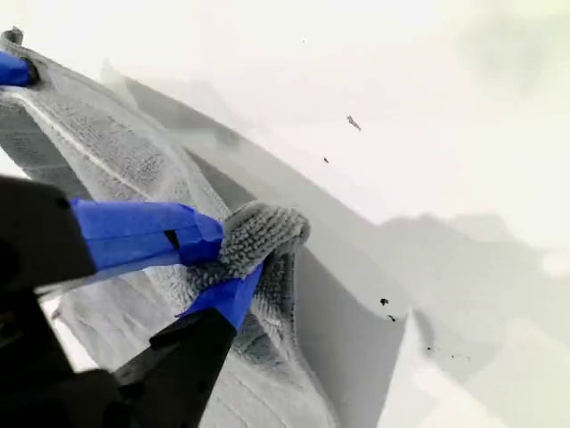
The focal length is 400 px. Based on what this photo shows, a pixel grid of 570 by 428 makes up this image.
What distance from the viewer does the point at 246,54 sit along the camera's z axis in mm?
190

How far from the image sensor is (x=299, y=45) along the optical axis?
175 mm

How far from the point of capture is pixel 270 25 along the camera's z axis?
7.13 inches

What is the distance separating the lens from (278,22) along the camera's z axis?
0.179 metres

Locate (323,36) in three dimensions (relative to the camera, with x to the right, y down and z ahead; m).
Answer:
(0.015, -0.074, 0.168)

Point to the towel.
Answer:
[108,151]

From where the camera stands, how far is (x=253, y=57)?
0.188 meters

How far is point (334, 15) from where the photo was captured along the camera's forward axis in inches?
6.48

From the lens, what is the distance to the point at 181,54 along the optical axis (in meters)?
0.211

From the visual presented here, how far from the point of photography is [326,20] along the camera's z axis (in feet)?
0.547
